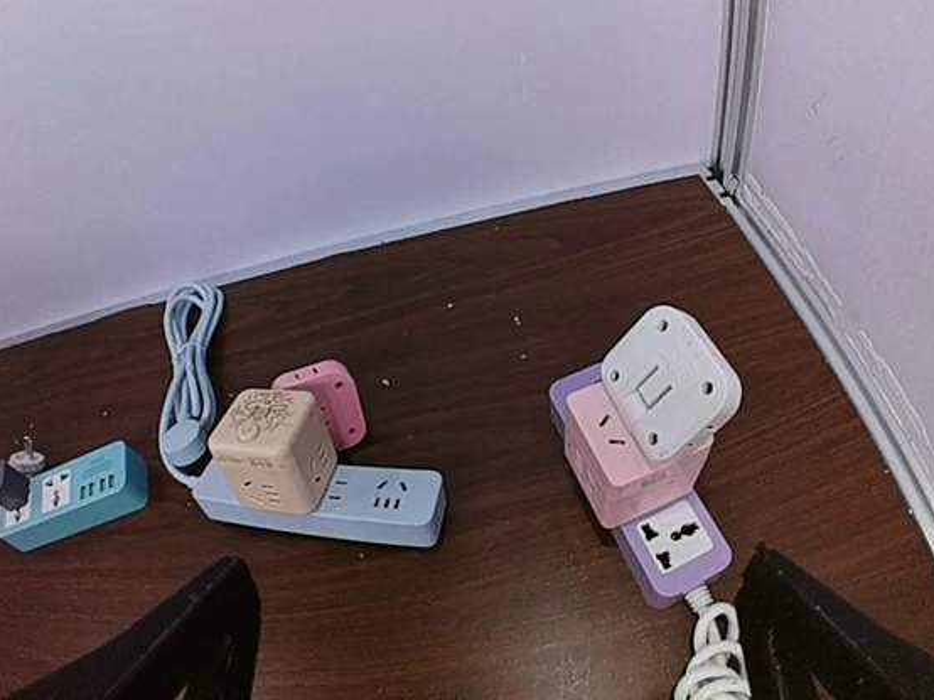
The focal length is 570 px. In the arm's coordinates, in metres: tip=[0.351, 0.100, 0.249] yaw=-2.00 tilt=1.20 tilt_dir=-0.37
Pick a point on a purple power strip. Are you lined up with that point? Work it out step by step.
Purple power strip: pixel (653, 560)
Spot straight below the gripper: (569, 691)
Offset right in the image ~ 0.052 m
Offset up in the image ~ 0.066 m
Image right, in the arm's axes = (cos(yaw), sin(yaw)) = (cos(-2.00), sin(-2.00)) = (-0.416, -0.909)
Image up, in the arm's axes = (-sin(yaw), cos(yaw)) = (0.909, -0.416)
Move = offset right * image right + offset up * image up = 0.052 * (-0.416, -0.909) + 0.066 * (0.909, -0.416) = (0.038, -0.075) m
New position = tip + move = (0.351, 0.100) + (0.038, -0.075) = (0.389, 0.025) m
Length of the move = sqrt(0.038**2 + (-0.075)**2) = 0.084 m
Lined up (within 0.02 m)? 0.084 >= 0.02, so no
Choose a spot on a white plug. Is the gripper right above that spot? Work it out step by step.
White plug: pixel (671, 383)
Spot straight below the gripper: (569, 691)
Offset right in the image ~ 0.063 m
Offset up in the image ~ 0.120 m
Image right, in the arm's axes = (cos(yaw), sin(yaw)) = (cos(-2.00), sin(-2.00)) = (-0.416, -0.909)
Image up, in the arm's axes = (-sin(yaw), cos(yaw)) = (0.909, -0.416)
Move = offset right * image right + offset up * image up = 0.063 * (-0.416, -0.909) + 0.120 * (0.909, -0.416) = (0.083, -0.107) m
New position = tip + move = (0.351, 0.100) + (0.083, -0.107) = (0.434, -0.007) m
Length of the move = sqrt(0.083**2 + (-0.107)**2) = 0.135 m
Lined up (within 0.02 m)? 0.135 >= 0.02, so no
